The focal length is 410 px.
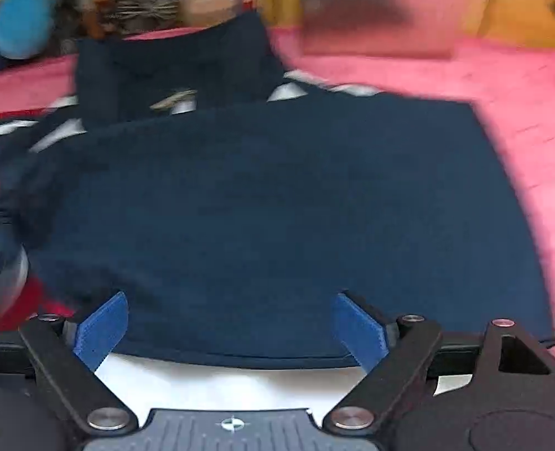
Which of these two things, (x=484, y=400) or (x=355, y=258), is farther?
(x=355, y=258)

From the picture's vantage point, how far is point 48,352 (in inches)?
2.82

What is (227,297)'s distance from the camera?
0.227 m

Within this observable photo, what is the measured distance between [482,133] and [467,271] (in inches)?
5.24

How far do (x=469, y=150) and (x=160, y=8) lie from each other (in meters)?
0.335

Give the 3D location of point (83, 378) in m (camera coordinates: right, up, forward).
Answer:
(-0.034, -0.028, 0.065)

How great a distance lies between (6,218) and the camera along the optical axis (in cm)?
23.6

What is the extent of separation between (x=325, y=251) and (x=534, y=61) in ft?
1.249

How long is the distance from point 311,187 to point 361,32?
197mm

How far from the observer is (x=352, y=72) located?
14.53 inches

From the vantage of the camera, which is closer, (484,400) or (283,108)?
(484,400)

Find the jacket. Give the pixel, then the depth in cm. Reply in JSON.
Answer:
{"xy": [280, 205], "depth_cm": 25.8}

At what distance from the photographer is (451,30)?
0.358m

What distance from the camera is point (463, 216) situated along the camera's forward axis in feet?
0.849

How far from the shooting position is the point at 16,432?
0.047 metres

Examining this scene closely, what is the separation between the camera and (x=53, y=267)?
227 millimetres

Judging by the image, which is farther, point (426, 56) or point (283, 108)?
point (426, 56)

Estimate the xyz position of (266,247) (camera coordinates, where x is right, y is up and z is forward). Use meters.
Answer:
(-0.006, -0.013, 0.245)
